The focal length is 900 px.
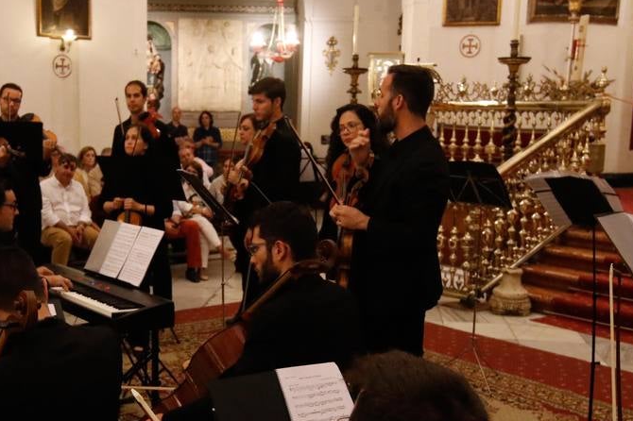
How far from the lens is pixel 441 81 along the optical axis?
12227 mm

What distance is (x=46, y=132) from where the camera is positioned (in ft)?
29.0

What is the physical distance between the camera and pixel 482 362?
6386mm

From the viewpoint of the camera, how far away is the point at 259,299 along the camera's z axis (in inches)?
121

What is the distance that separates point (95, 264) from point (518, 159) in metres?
4.93

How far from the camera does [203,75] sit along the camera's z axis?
1754 centimetres

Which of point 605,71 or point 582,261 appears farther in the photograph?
point 605,71

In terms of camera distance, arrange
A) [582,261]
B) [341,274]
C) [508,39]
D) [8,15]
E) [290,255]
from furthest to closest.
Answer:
[508,39]
[8,15]
[582,261]
[341,274]
[290,255]

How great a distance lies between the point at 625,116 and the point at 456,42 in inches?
97.2

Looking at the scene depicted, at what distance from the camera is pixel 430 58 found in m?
13.3

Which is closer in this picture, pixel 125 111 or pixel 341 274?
pixel 341 274

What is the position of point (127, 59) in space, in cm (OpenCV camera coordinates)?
(-238, -189, 1124)

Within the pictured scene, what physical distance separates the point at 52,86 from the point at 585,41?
6.73 metres

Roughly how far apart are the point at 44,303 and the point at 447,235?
20.8 feet

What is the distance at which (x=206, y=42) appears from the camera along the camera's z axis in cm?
1757

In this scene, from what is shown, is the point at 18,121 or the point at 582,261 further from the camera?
the point at 582,261

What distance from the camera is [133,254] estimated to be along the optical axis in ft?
14.9

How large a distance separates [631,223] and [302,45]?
543 inches

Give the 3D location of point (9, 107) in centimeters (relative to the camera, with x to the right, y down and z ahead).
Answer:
(-250, -85, 719)

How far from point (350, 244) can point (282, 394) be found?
167cm

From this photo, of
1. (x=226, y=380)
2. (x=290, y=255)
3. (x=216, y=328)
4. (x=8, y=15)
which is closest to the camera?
(x=226, y=380)

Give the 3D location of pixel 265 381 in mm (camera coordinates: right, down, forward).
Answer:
(-140, 476, 2470)

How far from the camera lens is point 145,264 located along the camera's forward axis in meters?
4.43
